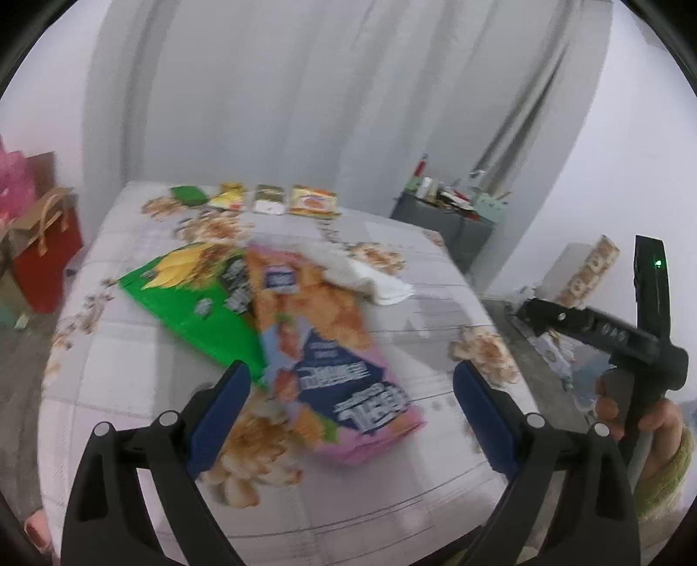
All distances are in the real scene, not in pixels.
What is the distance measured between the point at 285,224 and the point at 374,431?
0.368m

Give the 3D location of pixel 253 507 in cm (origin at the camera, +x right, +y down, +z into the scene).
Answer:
(-7.1, 16.0, 14.4)

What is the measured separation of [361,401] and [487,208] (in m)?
1.398

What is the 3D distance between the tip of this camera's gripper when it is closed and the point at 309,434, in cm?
9.4

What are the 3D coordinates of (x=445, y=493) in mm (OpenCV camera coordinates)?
(93, 192, 191)

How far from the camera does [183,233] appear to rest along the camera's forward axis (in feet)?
1.145

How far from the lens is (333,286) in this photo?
0.316m

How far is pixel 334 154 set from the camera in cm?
99.7

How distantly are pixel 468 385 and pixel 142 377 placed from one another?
25.4 cm

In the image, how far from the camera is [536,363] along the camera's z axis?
120.9cm

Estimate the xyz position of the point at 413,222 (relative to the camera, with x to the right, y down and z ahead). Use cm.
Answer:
(29.0, -31.7, 113.9)

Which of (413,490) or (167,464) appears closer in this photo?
(167,464)

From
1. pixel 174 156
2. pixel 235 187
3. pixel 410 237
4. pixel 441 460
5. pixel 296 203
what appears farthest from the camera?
pixel 174 156

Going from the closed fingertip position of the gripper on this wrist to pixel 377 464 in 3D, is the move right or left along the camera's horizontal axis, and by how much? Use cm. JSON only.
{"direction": "right", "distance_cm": 2.7}

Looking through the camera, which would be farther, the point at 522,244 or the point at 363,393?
the point at 522,244

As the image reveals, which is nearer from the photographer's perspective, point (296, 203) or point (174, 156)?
point (296, 203)

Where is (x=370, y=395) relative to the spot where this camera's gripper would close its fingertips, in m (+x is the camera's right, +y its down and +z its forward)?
(0.021, 0.061, 0.109)

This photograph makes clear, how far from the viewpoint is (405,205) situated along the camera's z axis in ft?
3.828

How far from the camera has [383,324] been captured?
1.132ft

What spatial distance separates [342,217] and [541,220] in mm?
1292

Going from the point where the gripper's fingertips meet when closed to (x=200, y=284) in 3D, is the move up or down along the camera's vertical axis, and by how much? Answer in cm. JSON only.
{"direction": "up", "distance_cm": 4.4}

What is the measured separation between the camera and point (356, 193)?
112.8cm

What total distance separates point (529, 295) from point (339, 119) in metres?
1.530

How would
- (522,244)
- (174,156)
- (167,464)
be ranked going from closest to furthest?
(167,464) < (174,156) < (522,244)

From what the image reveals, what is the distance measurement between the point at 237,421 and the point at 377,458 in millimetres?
128

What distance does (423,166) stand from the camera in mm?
1210

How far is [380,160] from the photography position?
1042 millimetres
